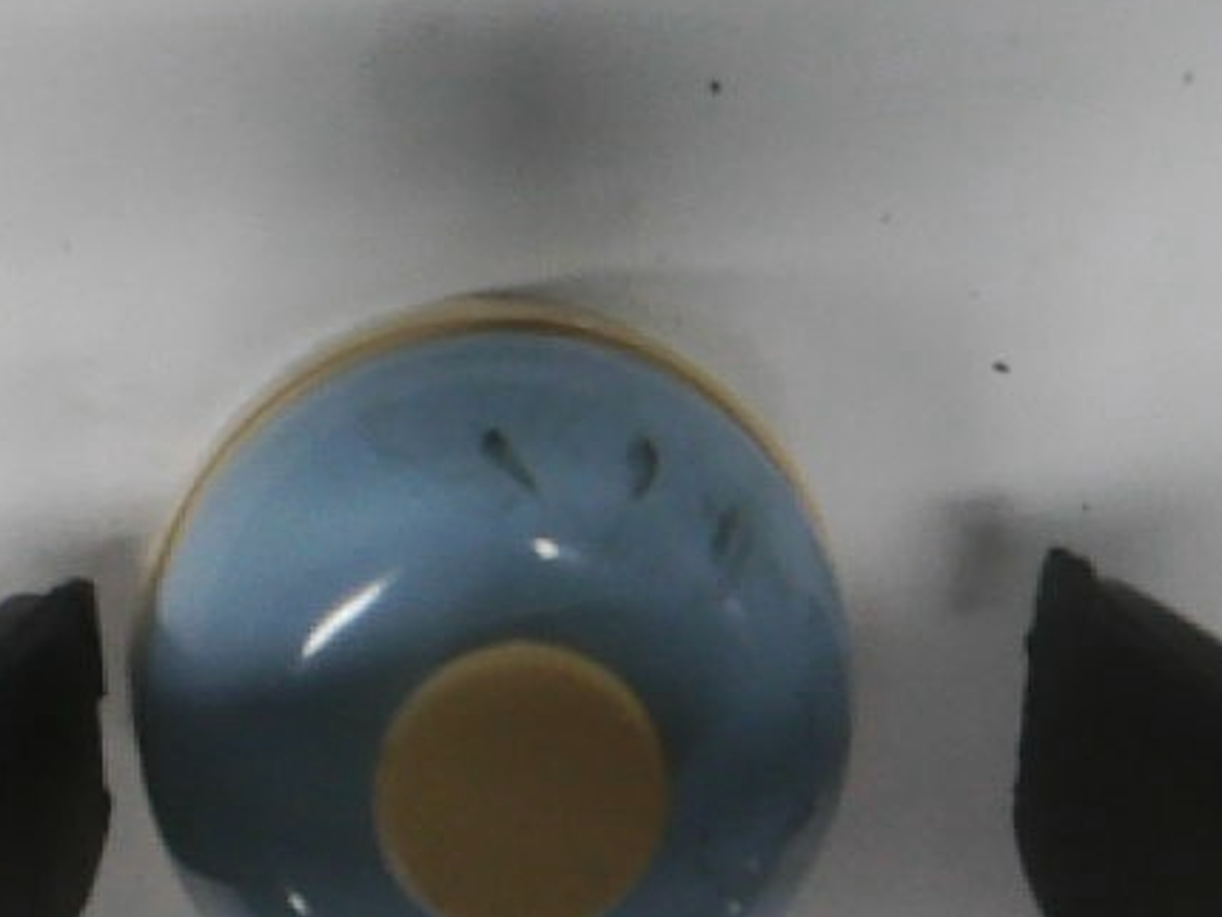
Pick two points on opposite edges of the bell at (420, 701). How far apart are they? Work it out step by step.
Physical size: about 5.5 cm
Edge pixels: (149, 797), (824, 560)
Size in the image = sqrt((824 - 149)^2 + (797 - 560)^2) = 715 px
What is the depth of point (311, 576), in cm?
10.0
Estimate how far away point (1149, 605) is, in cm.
9.9
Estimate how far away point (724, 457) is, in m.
0.11
